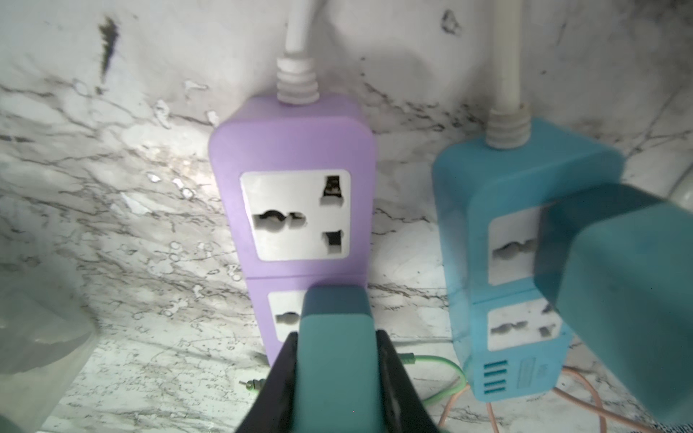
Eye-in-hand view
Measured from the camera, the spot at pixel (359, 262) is 89 millimetres away.
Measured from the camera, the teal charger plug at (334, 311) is 83 millimetres away.
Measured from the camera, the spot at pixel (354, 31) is 74 millimetres away.
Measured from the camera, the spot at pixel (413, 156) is 96 millimetres away.
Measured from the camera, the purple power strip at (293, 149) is 69 millimetres away.
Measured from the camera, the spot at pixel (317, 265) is 88 millimetres away.
